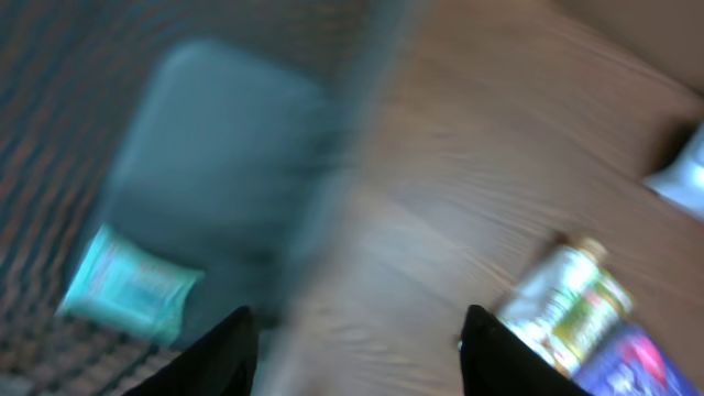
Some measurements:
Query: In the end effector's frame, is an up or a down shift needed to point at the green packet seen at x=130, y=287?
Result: Down
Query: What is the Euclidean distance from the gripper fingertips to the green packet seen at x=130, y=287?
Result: Roughly 0.419 meters
